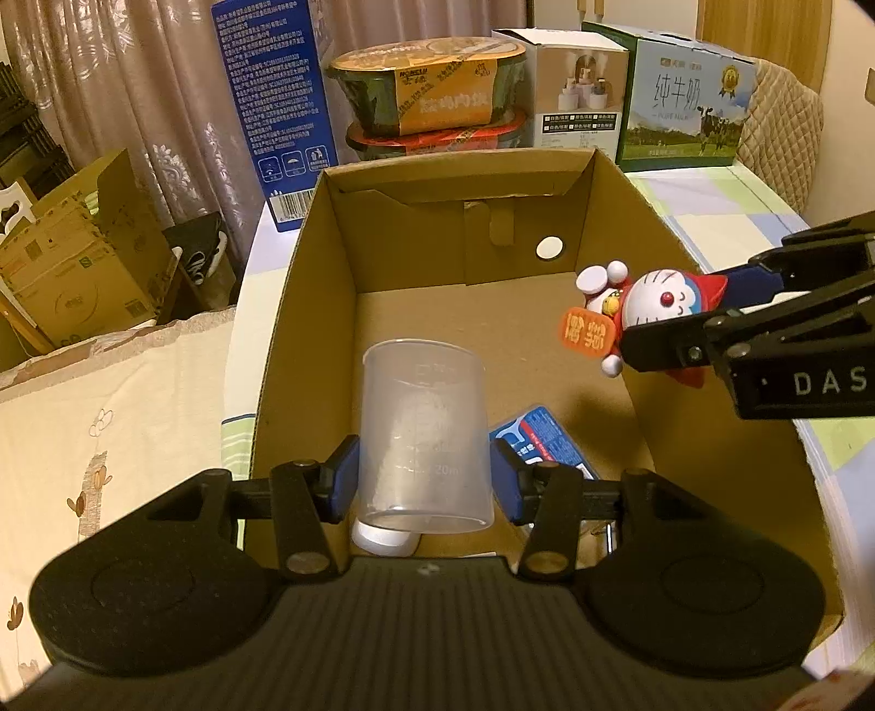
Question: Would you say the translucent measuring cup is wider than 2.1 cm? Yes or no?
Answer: Yes

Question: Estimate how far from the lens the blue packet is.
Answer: About 23.3 cm

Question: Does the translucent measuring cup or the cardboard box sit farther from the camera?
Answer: The cardboard box

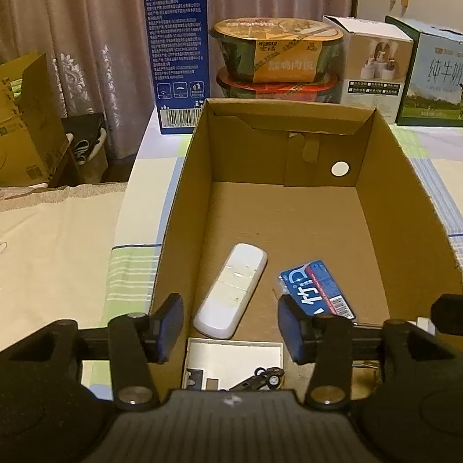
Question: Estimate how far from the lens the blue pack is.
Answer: About 30.0 cm

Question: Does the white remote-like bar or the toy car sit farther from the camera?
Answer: The white remote-like bar

